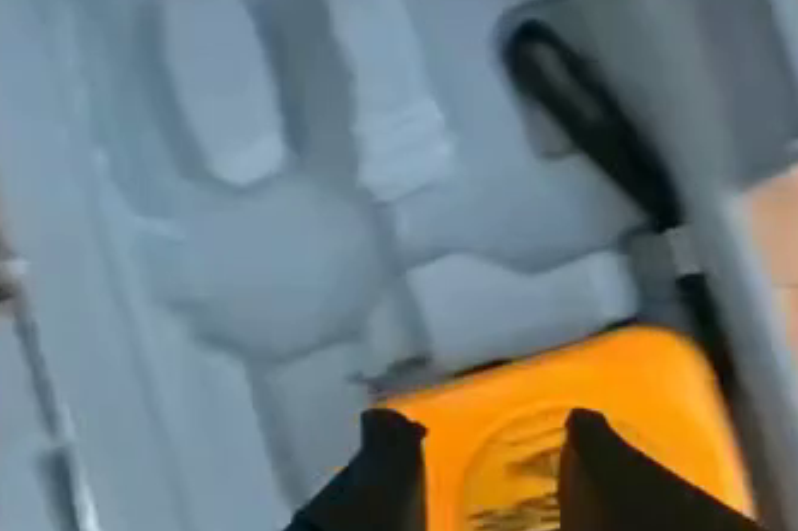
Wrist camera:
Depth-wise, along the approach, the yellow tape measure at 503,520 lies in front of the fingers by 17 millimeters.
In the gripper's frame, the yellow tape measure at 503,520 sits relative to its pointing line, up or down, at 22 millimeters down.
